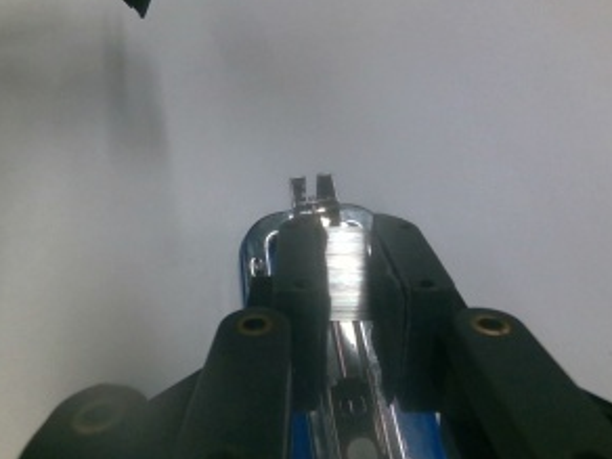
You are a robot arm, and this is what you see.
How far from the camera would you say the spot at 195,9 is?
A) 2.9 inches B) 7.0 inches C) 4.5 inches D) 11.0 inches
D) 11.0 inches
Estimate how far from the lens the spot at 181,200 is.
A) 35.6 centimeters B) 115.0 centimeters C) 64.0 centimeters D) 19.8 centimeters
D) 19.8 centimeters
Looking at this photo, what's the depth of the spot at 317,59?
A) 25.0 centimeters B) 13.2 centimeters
A) 25.0 centimeters
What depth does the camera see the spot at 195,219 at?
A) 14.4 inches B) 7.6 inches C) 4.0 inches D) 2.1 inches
B) 7.6 inches
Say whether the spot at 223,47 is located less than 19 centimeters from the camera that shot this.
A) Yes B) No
B) No
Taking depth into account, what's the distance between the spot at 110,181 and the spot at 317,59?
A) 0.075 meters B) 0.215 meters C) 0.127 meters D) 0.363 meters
C) 0.127 meters
